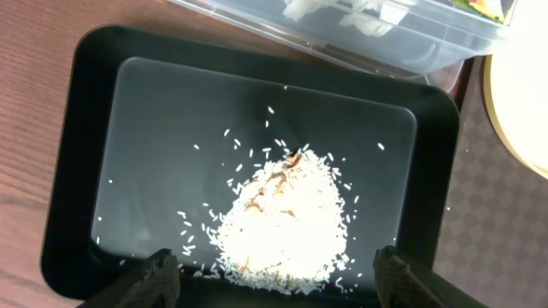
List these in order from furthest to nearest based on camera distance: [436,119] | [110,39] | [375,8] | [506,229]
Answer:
[506,229]
[436,119]
[110,39]
[375,8]

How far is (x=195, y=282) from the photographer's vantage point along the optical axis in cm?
24.1

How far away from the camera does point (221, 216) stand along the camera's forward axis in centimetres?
24.5

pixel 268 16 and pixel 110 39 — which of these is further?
pixel 268 16

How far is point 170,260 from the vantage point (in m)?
0.089

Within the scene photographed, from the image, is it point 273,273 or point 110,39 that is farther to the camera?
point 273,273

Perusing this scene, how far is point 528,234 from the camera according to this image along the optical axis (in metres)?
0.262

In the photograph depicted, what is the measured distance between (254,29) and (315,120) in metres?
0.088

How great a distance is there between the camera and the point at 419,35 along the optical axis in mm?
182

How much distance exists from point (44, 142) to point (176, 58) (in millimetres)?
126

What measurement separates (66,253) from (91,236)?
2.4 cm

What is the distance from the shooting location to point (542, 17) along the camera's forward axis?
0.836ft

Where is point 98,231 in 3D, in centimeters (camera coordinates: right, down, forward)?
(-14.0, 6.2, 24.0)

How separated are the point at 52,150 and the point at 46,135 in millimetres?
13

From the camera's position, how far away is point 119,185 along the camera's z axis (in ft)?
0.788

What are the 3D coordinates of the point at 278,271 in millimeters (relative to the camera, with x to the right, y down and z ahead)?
(4, 95, 246)

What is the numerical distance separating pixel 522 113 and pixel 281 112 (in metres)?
0.206

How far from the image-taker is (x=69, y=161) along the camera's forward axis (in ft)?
0.681

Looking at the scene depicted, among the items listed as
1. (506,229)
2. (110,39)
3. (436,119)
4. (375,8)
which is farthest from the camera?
(506,229)

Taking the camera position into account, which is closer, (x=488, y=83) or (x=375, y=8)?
(x=375, y=8)

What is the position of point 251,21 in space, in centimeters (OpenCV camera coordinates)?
(-1.8, -10.5, 24.1)

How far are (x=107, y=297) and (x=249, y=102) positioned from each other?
0.644 ft

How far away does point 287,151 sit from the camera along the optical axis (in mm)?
247
